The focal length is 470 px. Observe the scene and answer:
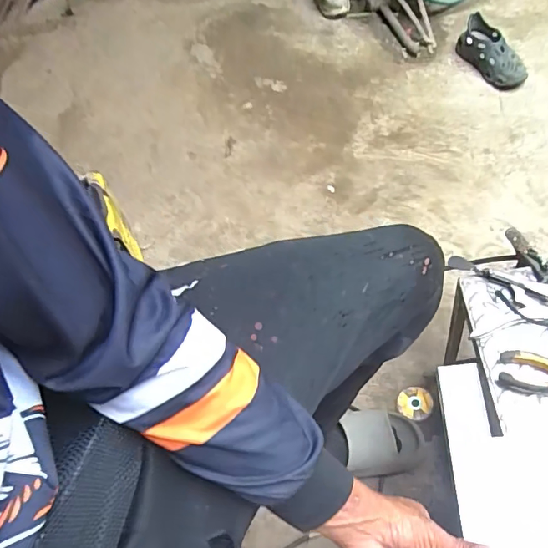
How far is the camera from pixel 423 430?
821 millimetres

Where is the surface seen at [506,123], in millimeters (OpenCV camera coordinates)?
(652, -418, 1291)

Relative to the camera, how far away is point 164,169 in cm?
141.8

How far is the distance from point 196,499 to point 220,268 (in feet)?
0.686

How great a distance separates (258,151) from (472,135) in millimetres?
598

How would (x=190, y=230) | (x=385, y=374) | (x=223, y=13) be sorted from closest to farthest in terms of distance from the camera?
(x=385, y=374), (x=190, y=230), (x=223, y=13)

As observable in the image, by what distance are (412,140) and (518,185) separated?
31.0 cm

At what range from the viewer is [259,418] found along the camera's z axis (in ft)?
1.167

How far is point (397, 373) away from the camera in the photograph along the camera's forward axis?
0.908 metres

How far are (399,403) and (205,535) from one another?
58.8cm

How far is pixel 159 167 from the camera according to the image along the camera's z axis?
1430mm

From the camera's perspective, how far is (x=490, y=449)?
20.13 inches

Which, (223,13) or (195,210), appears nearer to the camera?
(195,210)

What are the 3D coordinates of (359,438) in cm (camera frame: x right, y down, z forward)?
(15.6, 30.2, 81.7)

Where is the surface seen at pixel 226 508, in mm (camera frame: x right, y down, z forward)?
(-40, 201, 389)

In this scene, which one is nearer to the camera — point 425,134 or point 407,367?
point 407,367

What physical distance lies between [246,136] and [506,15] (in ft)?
3.291

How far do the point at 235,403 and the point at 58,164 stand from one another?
185 millimetres

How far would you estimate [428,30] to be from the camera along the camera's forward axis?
1.559 meters

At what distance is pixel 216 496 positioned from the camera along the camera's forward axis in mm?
389

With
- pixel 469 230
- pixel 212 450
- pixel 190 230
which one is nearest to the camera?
pixel 212 450

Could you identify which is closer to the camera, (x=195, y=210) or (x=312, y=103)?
(x=195, y=210)

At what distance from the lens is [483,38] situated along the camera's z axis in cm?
141.9
